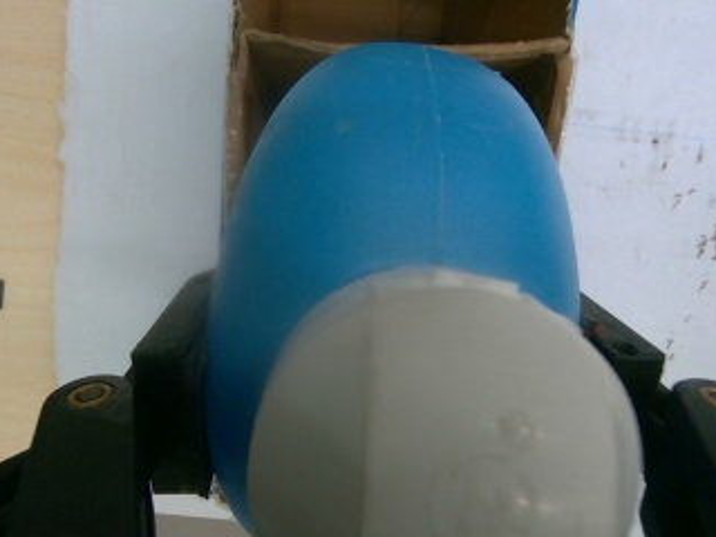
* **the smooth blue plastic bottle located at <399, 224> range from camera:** 64 millimeters
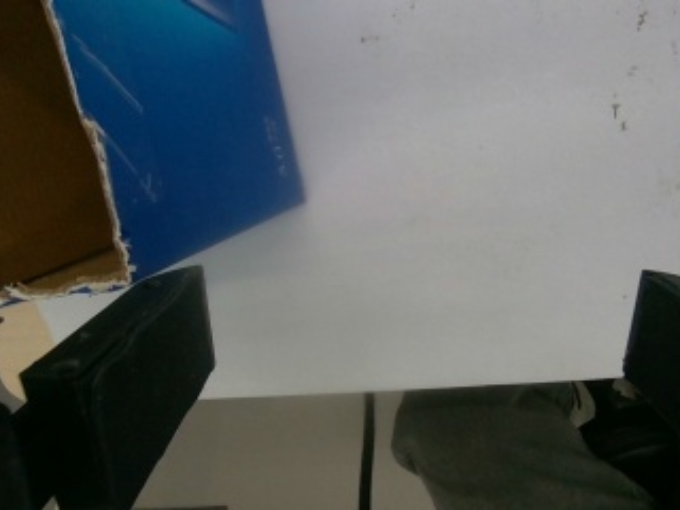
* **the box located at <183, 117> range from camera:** 176 millimeters
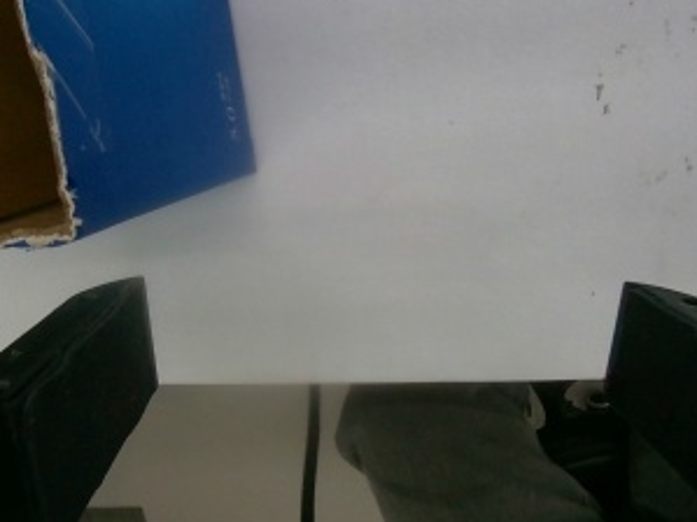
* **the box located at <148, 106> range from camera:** 173 millimeters
